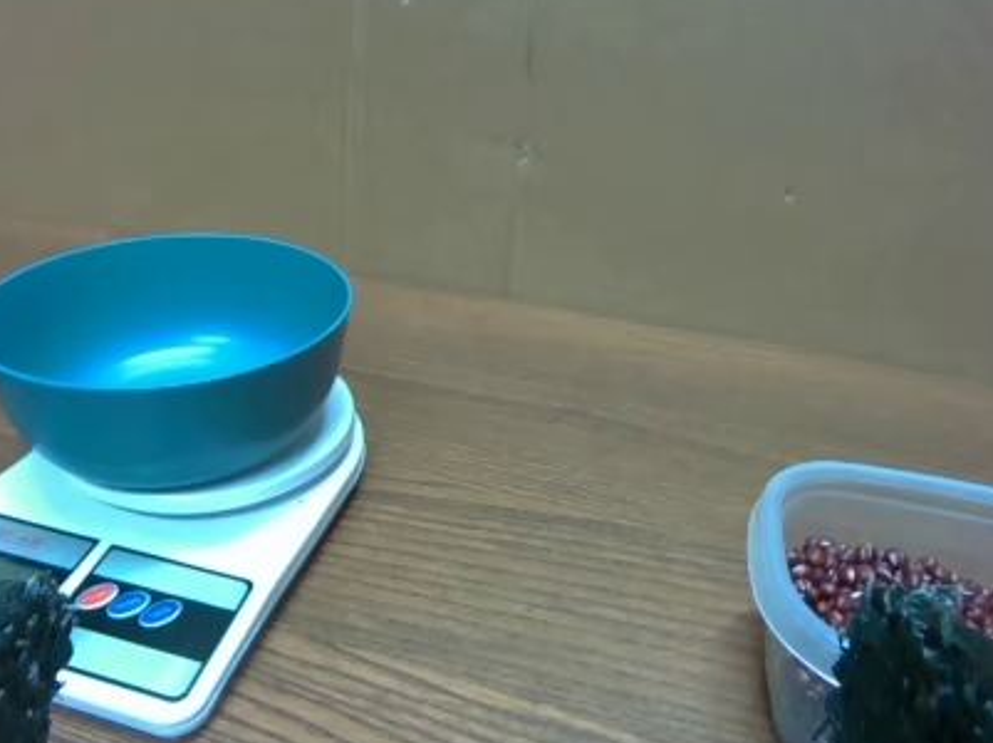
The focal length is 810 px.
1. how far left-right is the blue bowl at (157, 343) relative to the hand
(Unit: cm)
left: 17.1 centimetres
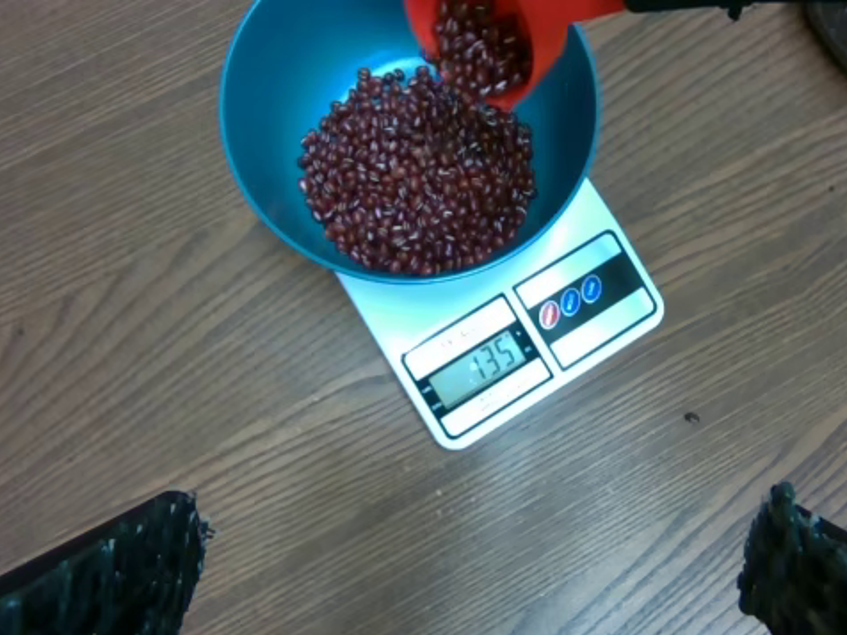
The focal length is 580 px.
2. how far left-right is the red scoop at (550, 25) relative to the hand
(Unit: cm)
right: 2.2 centimetres
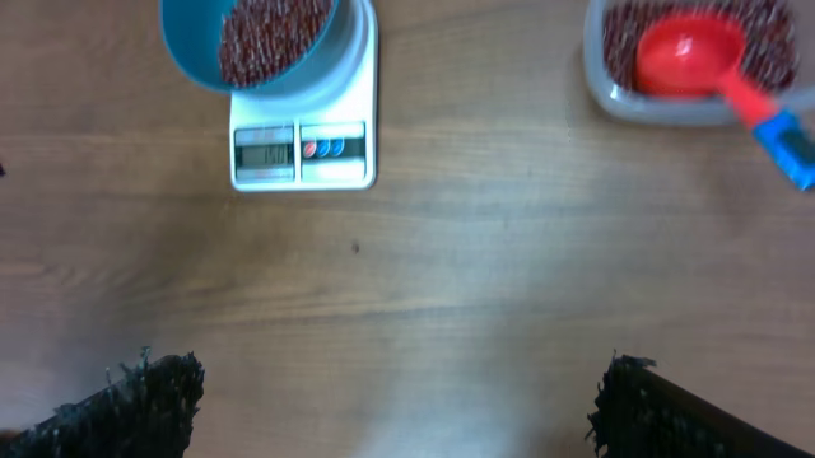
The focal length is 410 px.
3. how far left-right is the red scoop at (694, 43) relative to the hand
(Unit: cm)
right: 21.4 centimetres
